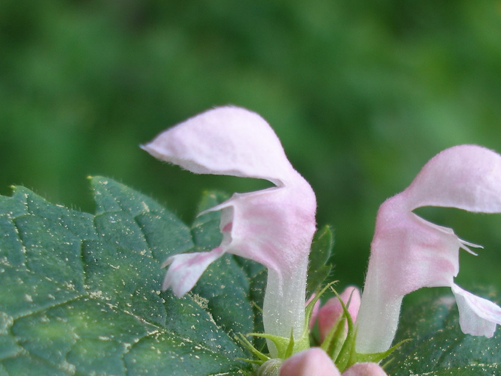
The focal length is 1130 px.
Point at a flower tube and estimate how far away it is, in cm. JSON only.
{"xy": [249, 212], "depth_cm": 10.9}
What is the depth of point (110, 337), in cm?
10.1
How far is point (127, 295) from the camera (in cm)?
10.7
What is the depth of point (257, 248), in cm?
11.0
